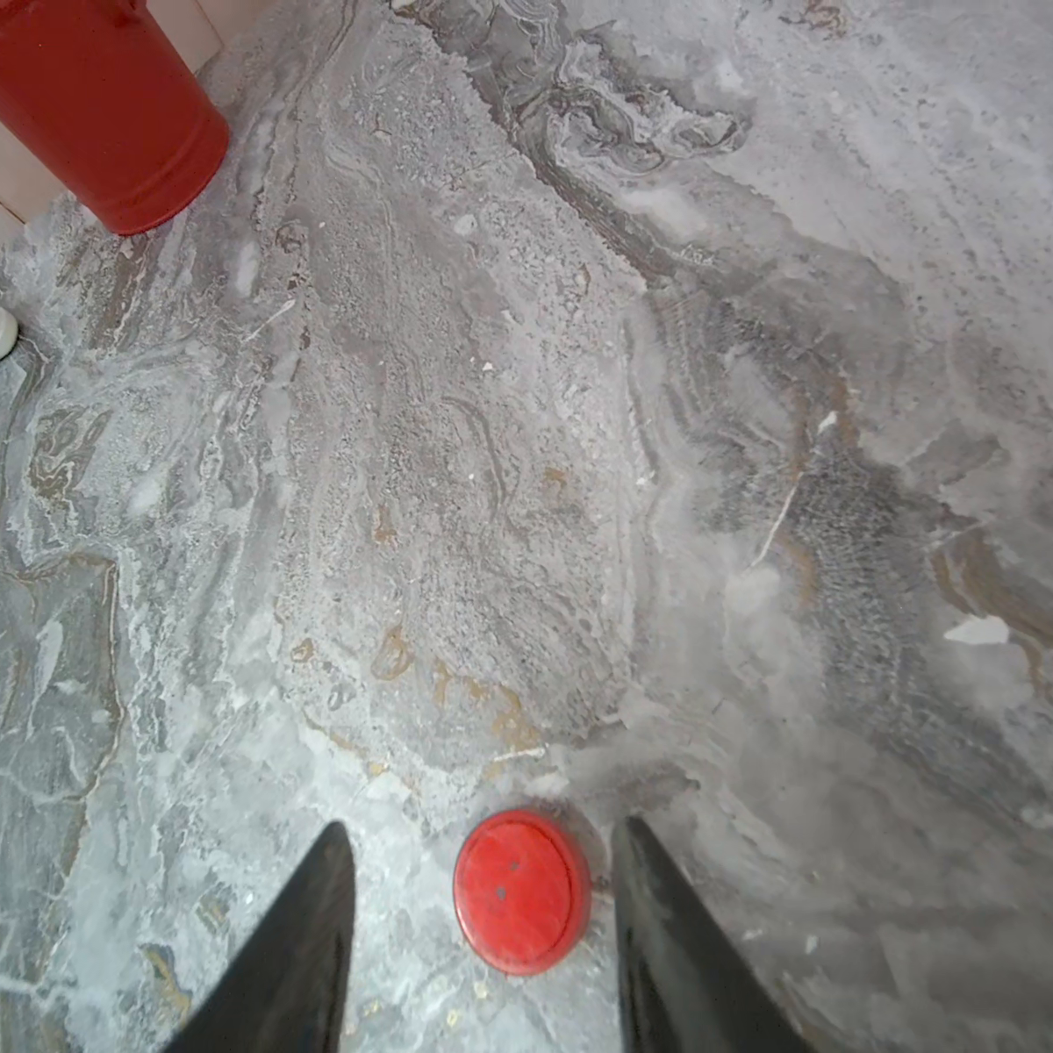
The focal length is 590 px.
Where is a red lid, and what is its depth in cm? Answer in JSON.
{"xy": [519, 879], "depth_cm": 14.4}
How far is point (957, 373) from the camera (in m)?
0.164
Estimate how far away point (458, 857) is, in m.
0.151
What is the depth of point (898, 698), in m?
0.142
